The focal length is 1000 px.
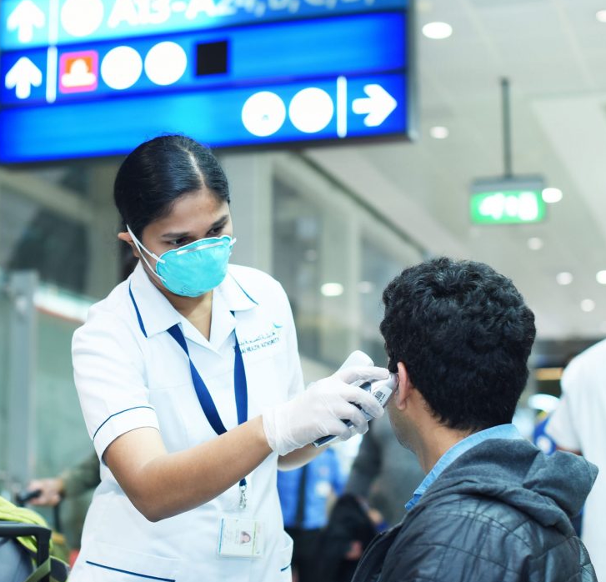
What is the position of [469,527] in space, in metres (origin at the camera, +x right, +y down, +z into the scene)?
(0.23, 0.33, 1.39)

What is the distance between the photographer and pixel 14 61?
4.11 meters

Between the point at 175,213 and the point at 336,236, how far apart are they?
28.8ft

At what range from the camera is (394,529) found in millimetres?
1519

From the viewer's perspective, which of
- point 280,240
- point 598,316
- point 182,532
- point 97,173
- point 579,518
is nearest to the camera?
point 182,532

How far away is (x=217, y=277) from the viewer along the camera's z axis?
2.01 meters

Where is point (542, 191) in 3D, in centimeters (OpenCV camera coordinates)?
(182, -76, 759)

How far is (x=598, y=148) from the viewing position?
29.4 feet

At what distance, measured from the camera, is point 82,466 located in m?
3.50

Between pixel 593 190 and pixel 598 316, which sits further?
pixel 598 316

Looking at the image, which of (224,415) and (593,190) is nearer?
(224,415)

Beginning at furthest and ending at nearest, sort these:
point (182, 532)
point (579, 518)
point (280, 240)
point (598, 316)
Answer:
point (598, 316) > point (280, 240) > point (579, 518) > point (182, 532)

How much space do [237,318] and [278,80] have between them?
6.04 feet

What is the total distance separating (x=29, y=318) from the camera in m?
5.58

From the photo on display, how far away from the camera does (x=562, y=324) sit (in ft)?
57.8

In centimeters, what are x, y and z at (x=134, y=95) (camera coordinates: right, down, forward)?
(-66, -76, 389)

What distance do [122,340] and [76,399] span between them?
480 centimetres

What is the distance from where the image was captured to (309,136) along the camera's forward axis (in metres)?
3.60

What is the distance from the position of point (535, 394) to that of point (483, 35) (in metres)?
18.4

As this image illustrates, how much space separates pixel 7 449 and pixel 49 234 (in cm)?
186

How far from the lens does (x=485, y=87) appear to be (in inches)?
304

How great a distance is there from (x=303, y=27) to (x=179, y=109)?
0.57 metres

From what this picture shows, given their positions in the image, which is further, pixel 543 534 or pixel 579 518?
pixel 579 518
